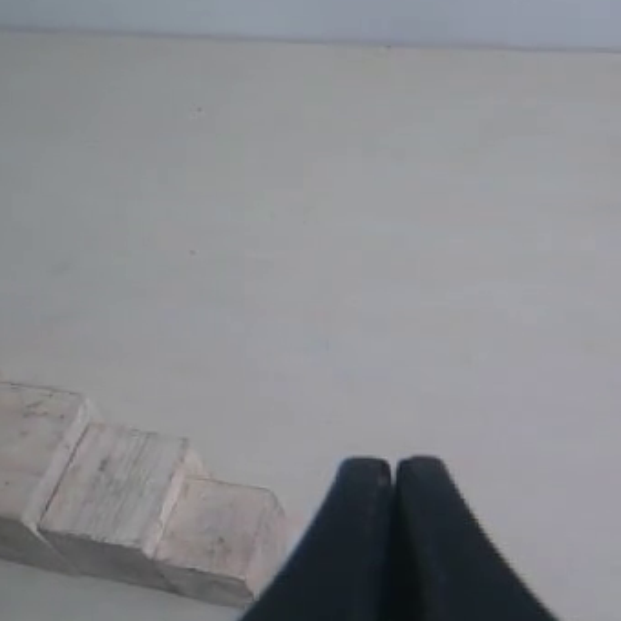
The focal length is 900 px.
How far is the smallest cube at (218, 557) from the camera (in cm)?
38.6
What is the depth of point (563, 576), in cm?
37.7
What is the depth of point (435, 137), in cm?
55.5
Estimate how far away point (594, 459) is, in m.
0.408
